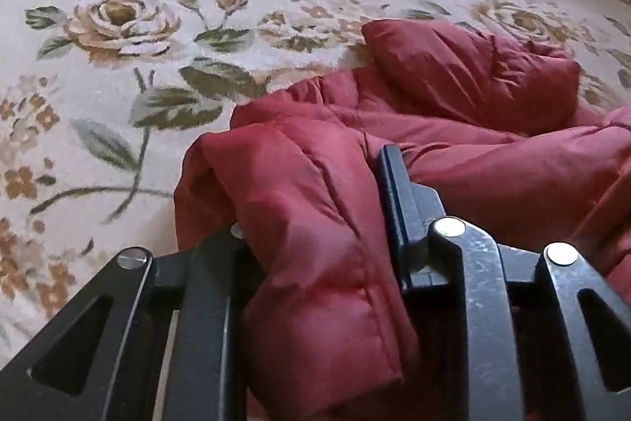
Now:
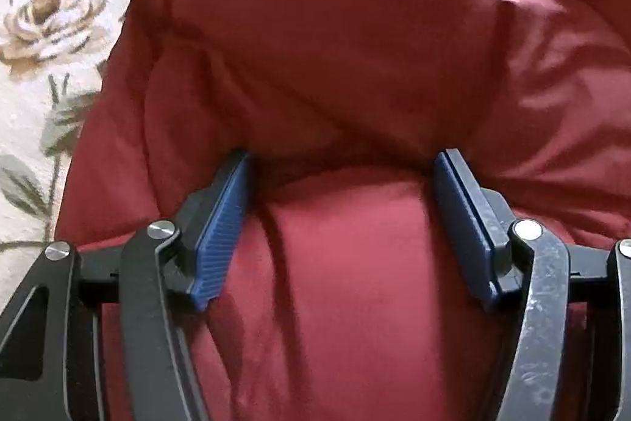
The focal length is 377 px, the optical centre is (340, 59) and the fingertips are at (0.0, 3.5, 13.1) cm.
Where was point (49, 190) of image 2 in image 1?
[139, 151]
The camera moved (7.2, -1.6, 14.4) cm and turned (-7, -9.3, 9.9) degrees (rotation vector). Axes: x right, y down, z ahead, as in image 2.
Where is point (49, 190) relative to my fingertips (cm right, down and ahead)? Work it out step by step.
Match in image 1: (139, 151)
Lens distortion: too large to triangulate
Depth ≈ 17.3 cm
Right of the camera ≈ -18.3 cm
Down from the camera ≈ 8.2 cm
Offset = (right, down, depth) − fingertips = (-18.3, 8.2, 17.3) − (0.0, 3.5, 13.1) = (-18.3, 4.7, 4.2) cm
If I closed now, would that point be between the fingertips? no
